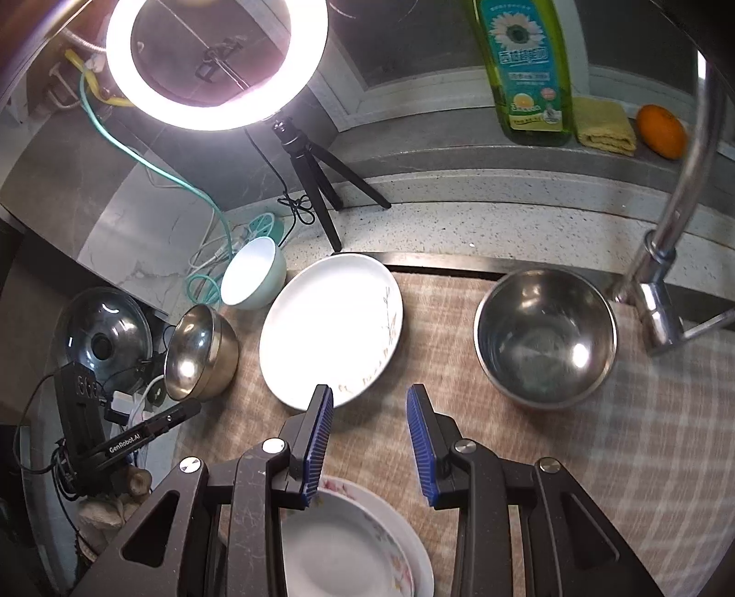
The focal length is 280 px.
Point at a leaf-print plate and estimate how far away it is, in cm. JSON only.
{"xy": [331, 326], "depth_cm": 32.7}
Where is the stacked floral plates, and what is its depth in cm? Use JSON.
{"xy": [349, 542], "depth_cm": 21.0}
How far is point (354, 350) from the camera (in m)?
0.30
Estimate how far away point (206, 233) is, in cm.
59.5
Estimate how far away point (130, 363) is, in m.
0.54
